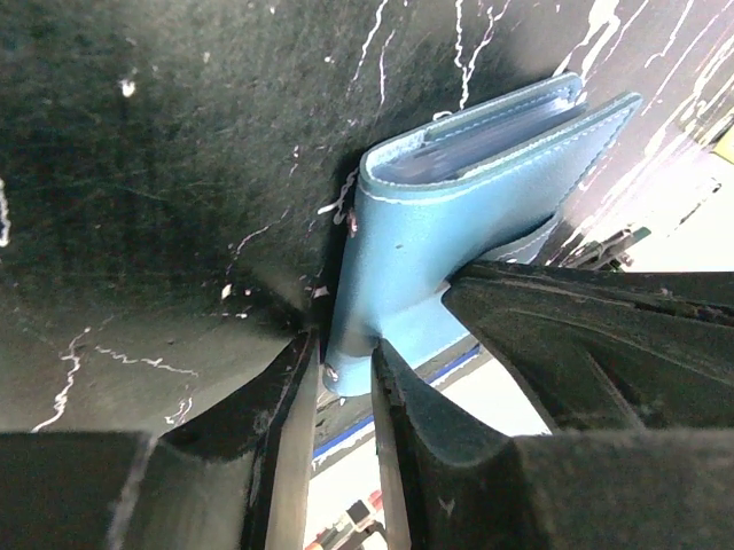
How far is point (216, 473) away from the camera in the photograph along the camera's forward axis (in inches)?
1.76

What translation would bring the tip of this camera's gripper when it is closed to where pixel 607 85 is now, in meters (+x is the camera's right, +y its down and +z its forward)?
(0.083, -0.079, 0.009)

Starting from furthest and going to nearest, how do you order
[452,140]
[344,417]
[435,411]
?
[344,417]
[452,140]
[435,411]

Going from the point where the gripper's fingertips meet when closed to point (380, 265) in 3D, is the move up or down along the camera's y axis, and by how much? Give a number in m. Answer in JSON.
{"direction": "up", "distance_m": 0.021}

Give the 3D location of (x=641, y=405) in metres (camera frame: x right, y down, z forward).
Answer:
(0.067, 0.032, 0.122)

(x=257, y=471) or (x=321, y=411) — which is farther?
(x=321, y=411)

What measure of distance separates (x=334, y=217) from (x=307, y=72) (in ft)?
0.129

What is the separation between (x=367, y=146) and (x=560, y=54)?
60 millimetres

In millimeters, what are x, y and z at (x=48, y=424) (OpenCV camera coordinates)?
(-65, 31, 98)

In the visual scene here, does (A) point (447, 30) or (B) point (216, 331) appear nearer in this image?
(A) point (447, 30)

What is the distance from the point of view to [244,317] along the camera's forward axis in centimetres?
11.8

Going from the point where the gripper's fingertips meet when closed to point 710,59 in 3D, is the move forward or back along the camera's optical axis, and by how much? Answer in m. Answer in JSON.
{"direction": "forward", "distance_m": 0.059}

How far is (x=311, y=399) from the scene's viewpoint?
0.139m

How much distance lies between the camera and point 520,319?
13.1 cm

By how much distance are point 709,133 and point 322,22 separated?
13.81 inches

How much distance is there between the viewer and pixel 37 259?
0.224 feet

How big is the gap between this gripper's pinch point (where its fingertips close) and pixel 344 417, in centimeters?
13.6

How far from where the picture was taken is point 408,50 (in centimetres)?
8.7

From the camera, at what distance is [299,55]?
2.85 inches

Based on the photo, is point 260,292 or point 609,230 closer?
point 260,292

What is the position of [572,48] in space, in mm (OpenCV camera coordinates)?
(51, -57, 125)

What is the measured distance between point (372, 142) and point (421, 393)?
0.165 ft

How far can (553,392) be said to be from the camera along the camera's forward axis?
0.458ft

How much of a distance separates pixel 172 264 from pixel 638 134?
0.704ft

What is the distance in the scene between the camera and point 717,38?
7.67 inches

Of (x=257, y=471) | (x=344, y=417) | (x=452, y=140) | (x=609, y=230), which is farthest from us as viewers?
(x=609, y=230)

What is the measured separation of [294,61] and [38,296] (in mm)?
52
